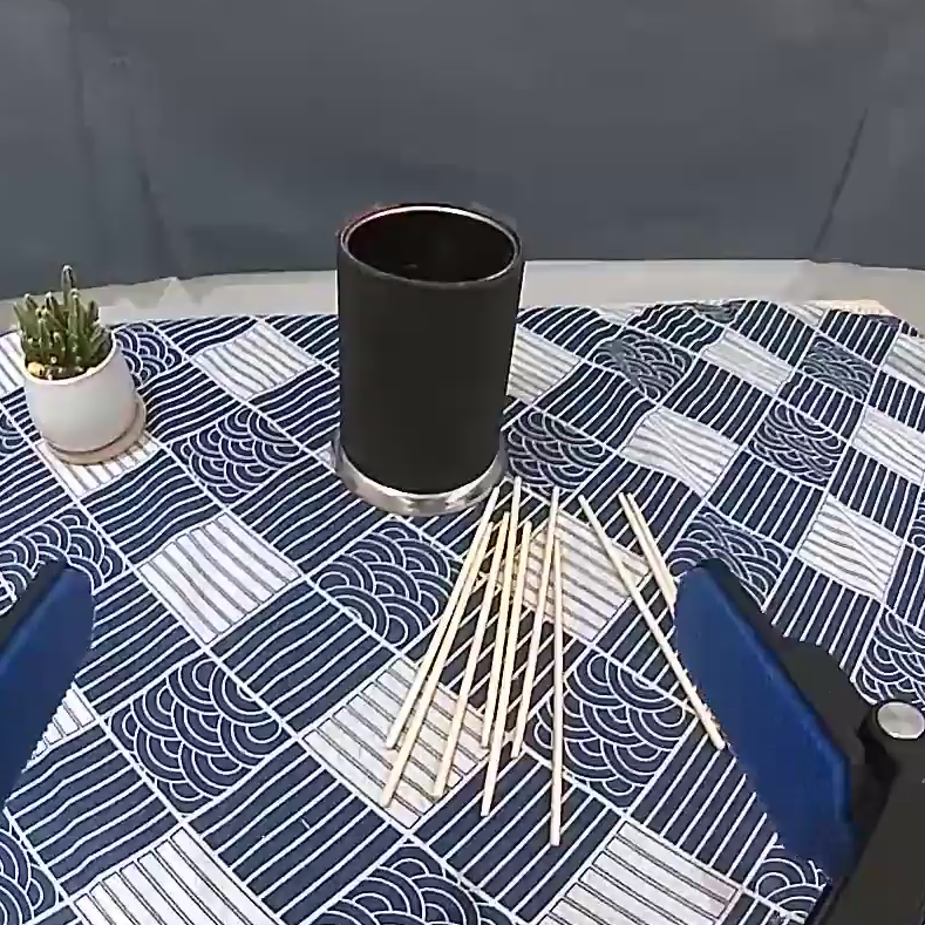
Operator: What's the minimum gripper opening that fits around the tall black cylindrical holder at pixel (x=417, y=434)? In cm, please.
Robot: About 9.9 centimeters, judging by the image.
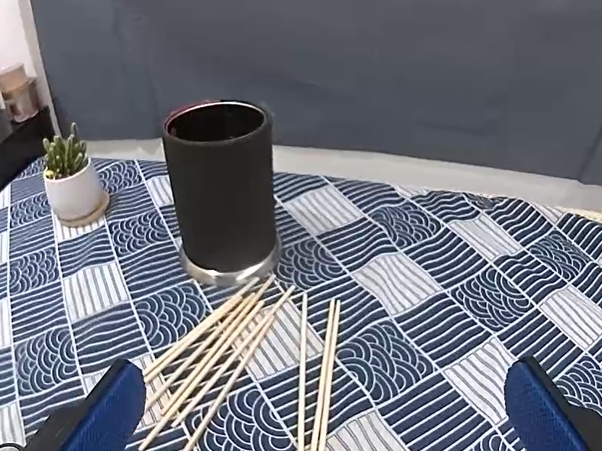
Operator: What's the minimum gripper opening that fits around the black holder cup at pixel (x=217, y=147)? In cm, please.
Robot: About 9.9 centimeters, judging by the image.
